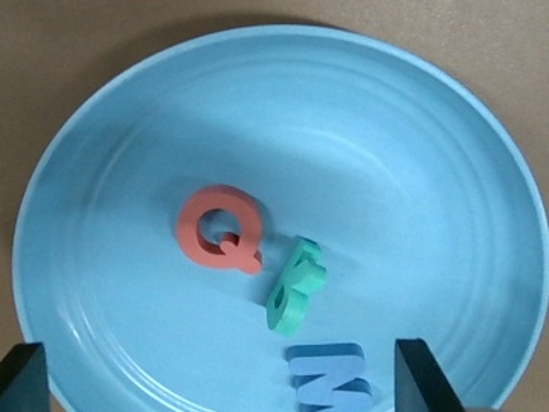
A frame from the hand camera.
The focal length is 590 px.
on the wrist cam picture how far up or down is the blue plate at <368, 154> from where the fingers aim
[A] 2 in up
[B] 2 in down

[A] 2 in up

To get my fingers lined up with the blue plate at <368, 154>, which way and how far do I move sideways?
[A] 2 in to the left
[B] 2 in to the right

[B] 2 in to the right

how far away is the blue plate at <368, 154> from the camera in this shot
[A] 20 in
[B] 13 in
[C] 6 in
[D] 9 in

[D] 9 in

